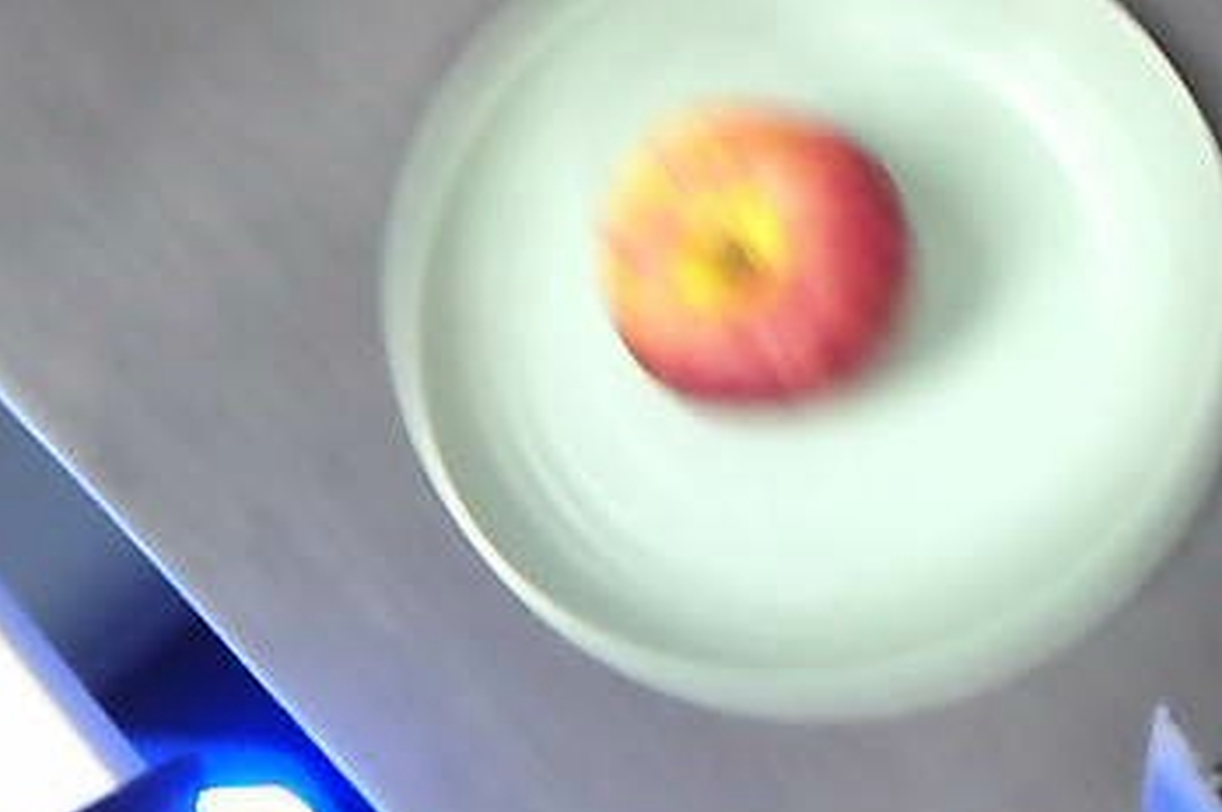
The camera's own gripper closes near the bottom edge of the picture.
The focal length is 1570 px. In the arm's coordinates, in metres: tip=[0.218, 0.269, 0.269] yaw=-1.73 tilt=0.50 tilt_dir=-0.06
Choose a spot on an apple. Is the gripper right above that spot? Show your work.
Apple: at (754, 229)
Spot straight below the gripper: (739, 736)
Error right in the picture ~ 0.003 m
Error up in the picture ~ 0.107 m
Picture right, in the arm's axes = (cos(yaw), sin(yaw)) = (cos(-1.73), sin(-1.73)) = (-0.159, -0.987)
Picture up, in the arm's axes = (-sin(yaw), cos(yaw)) = (0.987, -0.159)
Move = error right * picture right + error up * picture up = 0.003 * (-0.159, -0.987) + 0.107 * (0.987, -0.159) = (0.105, -0.020) m
New position = tip + move = (0.218, 0.269) + (0.105, -0.020) = (0.323, 0.249) m
Length of the move = sqrt(0.105**2 + (-0.020)**2) = 0.107 m
Lined up (within 0.02 m)? 0.107 >= 0.02, so no
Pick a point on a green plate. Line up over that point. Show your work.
Green plate: at (887, 544)
Spot straight below the gripper: (739, 736)
Error right in the picture ~ 0.036 m
Error up in the picture ~ 0.047 m
Picture right, in the arm's axes = (cos(yaw), sin(yaw)) = (cos(-1.73), sin(-1.73)) = (-0.159, -0.987)
Picture up, in the arm's axes = (-sin(yaw), cos(yaw)) = (0.987, -0.159)
Move = error right * picture right + error up * picture up = 0.036 * (-0.159, -0.987) + 0.047 * (0.987, -0.159) = (0.041, -0.043) m
New position = tip + move = (0.218, 0.269) + (0.041, -0.043) = (0.259, 0.226) m
Length of the move = sqrt(0.041**2 + (-0.043)**2) = 0.059 m
Lined up before moving (within 0.02 m)? 0.059 >= 0.02, so no
